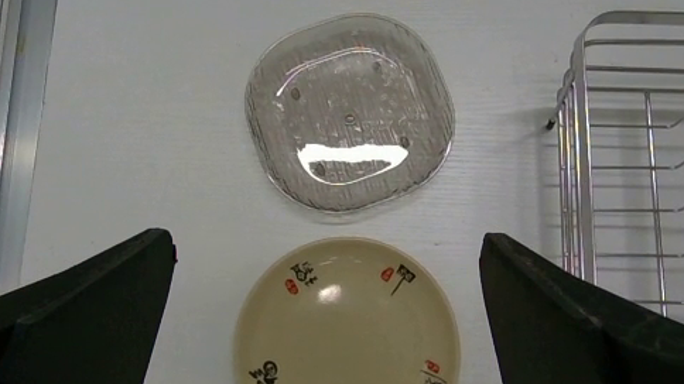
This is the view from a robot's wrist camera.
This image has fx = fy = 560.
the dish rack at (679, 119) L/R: right
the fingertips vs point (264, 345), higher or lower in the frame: higher
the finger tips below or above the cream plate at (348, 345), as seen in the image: above
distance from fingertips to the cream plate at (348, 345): 25.1 cm
